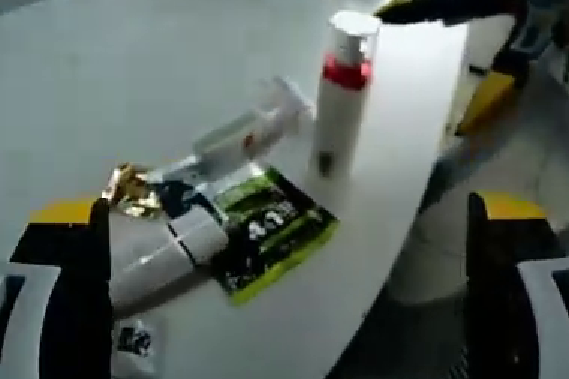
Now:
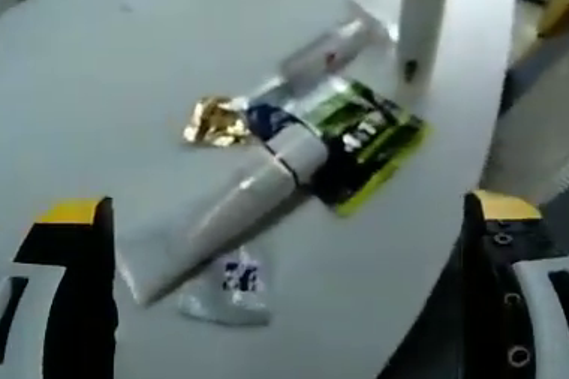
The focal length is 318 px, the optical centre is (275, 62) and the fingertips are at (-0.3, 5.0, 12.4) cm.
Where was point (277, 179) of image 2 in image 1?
[175, 259]
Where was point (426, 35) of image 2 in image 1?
[343, 128]
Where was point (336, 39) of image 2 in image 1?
[259, 121]
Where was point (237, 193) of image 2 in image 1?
[135, 267]
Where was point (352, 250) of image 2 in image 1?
[243, 335]
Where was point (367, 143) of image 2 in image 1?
[272, 232]
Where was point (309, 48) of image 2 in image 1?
[229, 128]
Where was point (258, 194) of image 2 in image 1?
[155, 271]
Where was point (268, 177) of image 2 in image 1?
[166, 256]
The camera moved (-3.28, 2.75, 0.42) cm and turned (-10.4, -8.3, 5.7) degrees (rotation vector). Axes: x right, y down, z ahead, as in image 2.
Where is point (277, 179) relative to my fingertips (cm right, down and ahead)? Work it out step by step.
Match in image 1: (175, 259)
Lens distortion: too large to triangulate
Depth by eye ≈ 21.7 cm
Right of the camera ≈ 0.1 cm
Down from the camera ≈ 8.3 cm
Offset = (right, down, depth) − fingertips = (0.1, 8.3, 21.7) − (-0.3, 5.0, 12.4) = (0.4, 3.3, 9.3) cm
Between the fingers? no
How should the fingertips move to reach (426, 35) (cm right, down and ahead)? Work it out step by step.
Match in image 1: (343, 128)
Lens distortion: too large to triangulate
Depth by eye ≈ 25.2 cm
Right of the camera ≈ 13.0 cm
Down from the camera ≈ -2.4 cm
Offset = (right, down, depth) − fingertips = (13.0, -2.4, 25.2) − (-0.3, 5.0, 12.4) = (13.3, -7.4, 12.8) cm
Between the fingers? no
